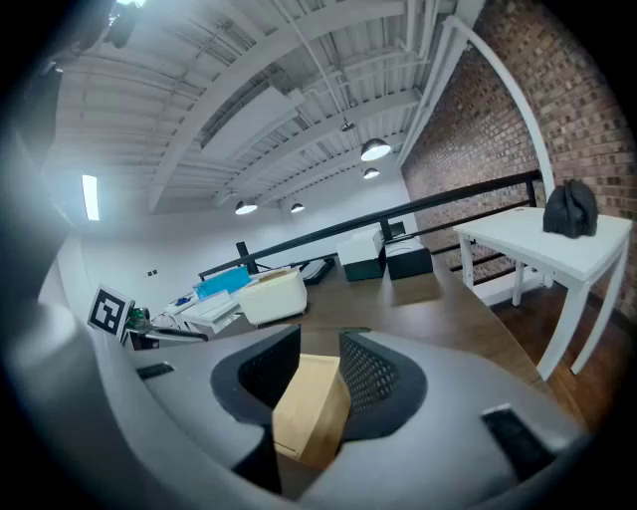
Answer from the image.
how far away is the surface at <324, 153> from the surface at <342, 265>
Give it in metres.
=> Approx. 4.33 metres.
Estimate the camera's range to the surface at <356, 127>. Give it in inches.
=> Approx. 113 inches.
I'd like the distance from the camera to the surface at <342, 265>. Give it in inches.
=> Approx. 23 inches.
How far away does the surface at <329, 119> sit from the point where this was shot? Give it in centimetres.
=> Approx. 234 centimetres.
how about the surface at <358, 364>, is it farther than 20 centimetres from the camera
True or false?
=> False.
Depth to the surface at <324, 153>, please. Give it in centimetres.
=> Approx. 382 centimetres.
